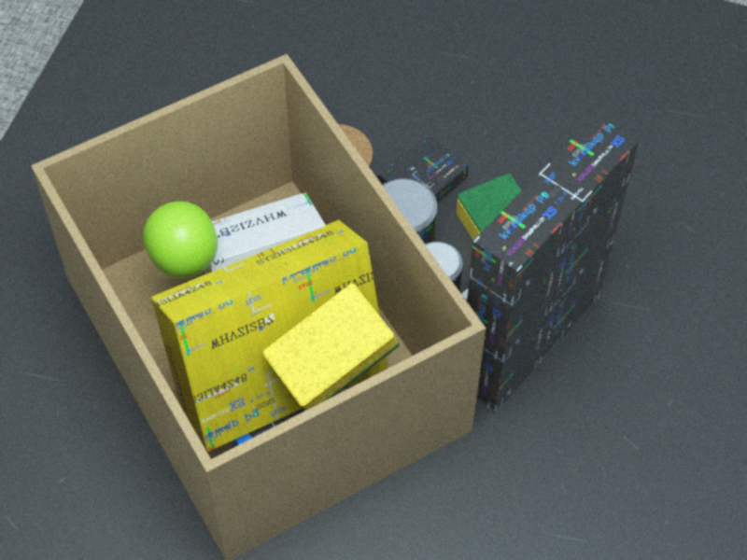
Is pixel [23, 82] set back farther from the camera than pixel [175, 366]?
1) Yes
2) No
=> 1
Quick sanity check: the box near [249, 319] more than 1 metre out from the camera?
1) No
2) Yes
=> 2
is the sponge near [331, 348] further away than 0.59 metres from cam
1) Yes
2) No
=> 1
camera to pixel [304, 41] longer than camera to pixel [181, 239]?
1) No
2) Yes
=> 2
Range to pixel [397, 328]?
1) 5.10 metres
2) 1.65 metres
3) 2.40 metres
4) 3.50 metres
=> 2
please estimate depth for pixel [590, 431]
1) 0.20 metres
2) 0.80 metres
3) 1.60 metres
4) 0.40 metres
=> 3
